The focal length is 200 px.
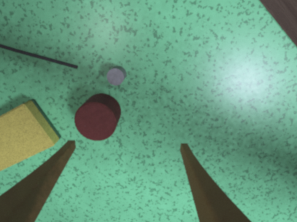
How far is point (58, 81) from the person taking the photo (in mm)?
256

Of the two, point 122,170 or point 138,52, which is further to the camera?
point 122,170

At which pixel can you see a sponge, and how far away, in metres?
(15,135), 0.258 metres

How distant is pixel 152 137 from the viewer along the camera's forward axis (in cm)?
28.2

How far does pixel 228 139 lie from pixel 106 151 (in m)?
0.174

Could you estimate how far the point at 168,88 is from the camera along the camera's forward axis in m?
0.256

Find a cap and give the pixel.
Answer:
(116, 75)

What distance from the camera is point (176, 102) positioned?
0.863 ft

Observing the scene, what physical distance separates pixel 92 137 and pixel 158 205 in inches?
6.73

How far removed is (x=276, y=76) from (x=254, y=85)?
2.7 centimetres

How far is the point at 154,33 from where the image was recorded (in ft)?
0.764

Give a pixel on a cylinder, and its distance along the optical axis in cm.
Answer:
[98,117], 22.9 cm

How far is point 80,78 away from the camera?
0.254 metres

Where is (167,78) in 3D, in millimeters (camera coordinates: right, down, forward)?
(24, -42, 251)

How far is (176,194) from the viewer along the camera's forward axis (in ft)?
1.041

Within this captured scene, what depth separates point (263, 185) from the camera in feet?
1.009

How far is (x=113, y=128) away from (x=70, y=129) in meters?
0.083

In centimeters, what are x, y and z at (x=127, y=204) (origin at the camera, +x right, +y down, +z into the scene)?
(-3.5, 15.3, 32.7)
